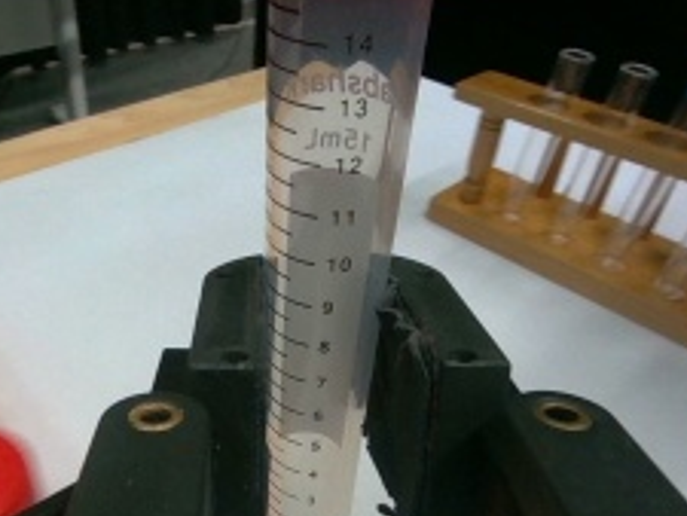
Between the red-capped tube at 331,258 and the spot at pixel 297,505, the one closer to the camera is the red-capped tube at 331,258.
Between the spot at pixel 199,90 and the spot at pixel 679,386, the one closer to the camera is the spot at pixel 679,386.
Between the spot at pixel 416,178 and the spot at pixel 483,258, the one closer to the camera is the spot at pixel 483,258.
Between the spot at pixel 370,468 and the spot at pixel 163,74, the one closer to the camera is the spot at pixel 370,468.
